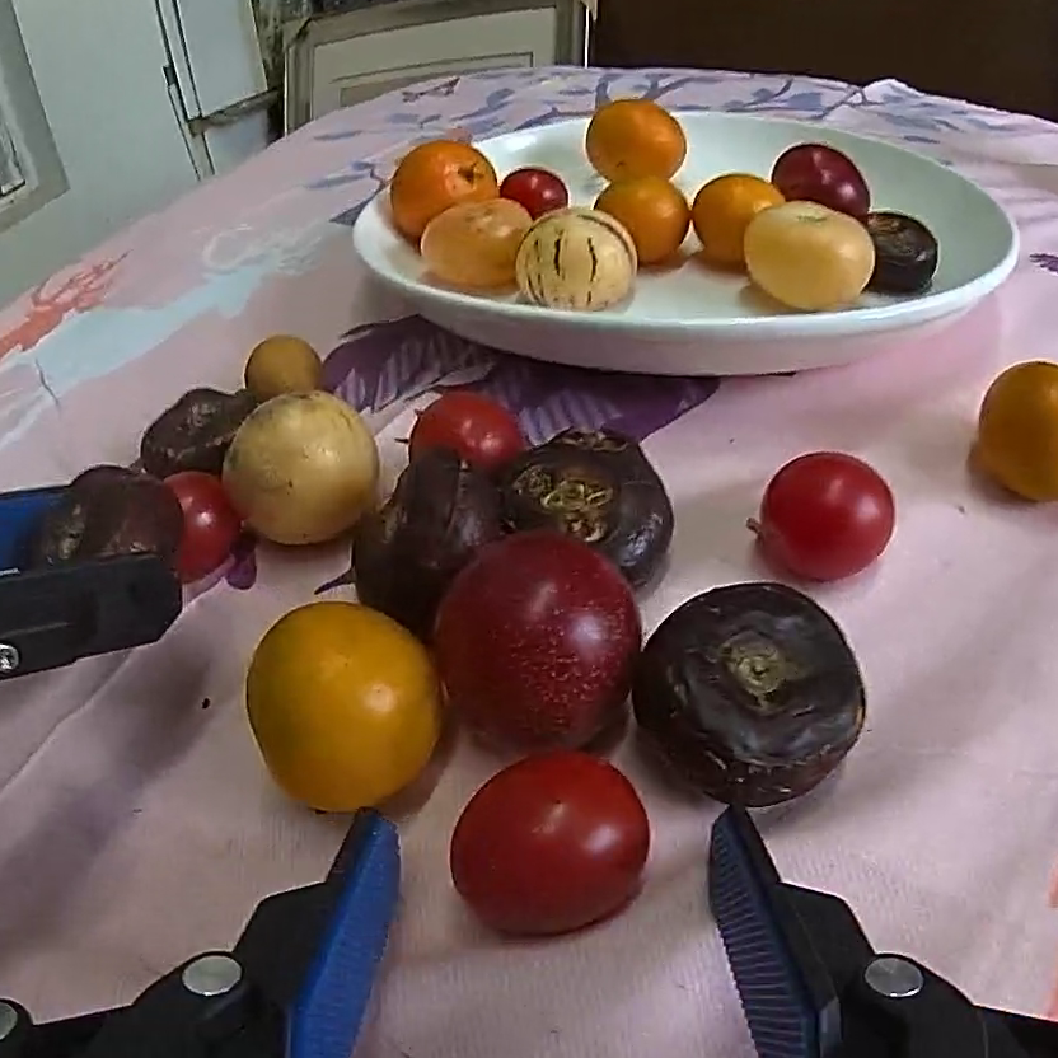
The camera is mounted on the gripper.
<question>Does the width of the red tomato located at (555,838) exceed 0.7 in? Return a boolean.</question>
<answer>True</answer>
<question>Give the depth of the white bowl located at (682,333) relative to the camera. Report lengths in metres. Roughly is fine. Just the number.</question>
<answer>0.19</answer>
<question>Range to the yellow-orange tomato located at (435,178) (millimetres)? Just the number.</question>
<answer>268</answer>
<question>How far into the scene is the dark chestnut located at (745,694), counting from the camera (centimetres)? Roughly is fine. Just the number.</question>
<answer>13</answer>
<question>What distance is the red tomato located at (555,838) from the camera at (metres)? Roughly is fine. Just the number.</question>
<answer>0.11</answer>
